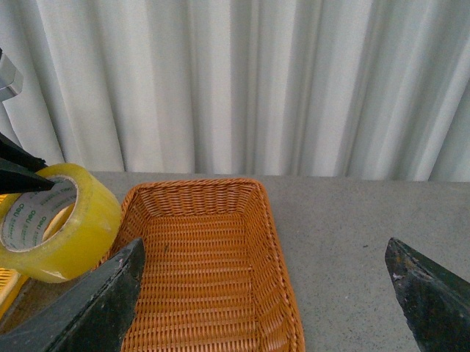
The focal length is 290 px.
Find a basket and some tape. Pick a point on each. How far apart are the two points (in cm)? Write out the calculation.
Basket: pixel (216, 290), depth: about 39.8 cm
Tape: pixel (59, 258), depth: about 24.4 cm
Offset in the image plane: about 14.8 cm
Depth offset = 39.8 - 24.4 = 15.4 cm
Straight-line distance = sqrt(offset in the image plane^2 + depth offset^2) = sqrt(14.8^2 + 15.4^2) = 21.4 cm
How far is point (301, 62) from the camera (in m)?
0.597
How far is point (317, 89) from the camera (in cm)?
62.8
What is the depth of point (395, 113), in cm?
61.4
